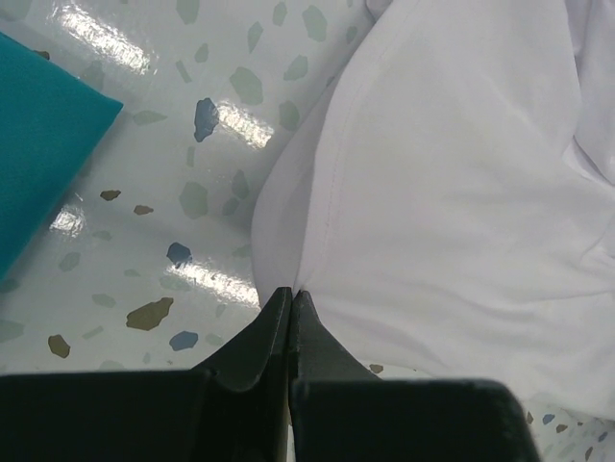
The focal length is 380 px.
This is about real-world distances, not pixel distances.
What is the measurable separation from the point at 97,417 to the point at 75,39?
18.7 centimetres

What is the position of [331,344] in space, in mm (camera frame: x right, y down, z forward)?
(4, 27, 91)

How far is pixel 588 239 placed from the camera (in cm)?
31.4

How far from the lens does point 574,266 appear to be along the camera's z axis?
0.319 m

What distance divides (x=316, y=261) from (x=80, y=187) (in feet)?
0.427

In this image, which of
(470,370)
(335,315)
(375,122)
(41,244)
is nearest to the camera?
(41,244)

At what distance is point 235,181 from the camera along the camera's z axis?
20.4 centimetres

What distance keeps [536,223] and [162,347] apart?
0.282 meters

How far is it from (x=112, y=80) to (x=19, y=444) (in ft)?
0.593

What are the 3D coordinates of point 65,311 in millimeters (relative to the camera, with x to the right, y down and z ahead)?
(-126, 39, 188)

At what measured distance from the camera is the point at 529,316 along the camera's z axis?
31.8 cm

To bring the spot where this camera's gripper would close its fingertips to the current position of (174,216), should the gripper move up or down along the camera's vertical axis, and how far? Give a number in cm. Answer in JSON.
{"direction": "up", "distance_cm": 3.4}

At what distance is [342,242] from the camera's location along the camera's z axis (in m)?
0.233

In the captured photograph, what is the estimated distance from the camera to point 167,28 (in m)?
0.175

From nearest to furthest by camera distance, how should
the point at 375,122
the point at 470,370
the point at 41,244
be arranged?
the point at 41,244, the point at 375,122, the point at 470,370

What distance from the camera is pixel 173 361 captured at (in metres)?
0.216

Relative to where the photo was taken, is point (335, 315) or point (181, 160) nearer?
point (181, 160)

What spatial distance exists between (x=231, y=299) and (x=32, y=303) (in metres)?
0.098

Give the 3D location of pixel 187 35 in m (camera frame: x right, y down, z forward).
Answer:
(-0.060, -0.095, 0.178)

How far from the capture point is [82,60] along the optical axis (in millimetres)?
166

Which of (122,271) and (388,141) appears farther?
(388,141)

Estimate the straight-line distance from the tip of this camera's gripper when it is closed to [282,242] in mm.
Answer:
72

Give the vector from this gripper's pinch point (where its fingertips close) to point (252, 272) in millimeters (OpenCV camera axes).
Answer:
(-28, -2, 73)

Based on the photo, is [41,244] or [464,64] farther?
[464,64]

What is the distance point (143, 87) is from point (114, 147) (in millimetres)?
32

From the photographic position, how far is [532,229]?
0.292 metres

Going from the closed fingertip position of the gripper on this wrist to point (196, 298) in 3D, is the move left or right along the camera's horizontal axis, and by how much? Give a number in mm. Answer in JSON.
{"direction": "left", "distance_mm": 58}
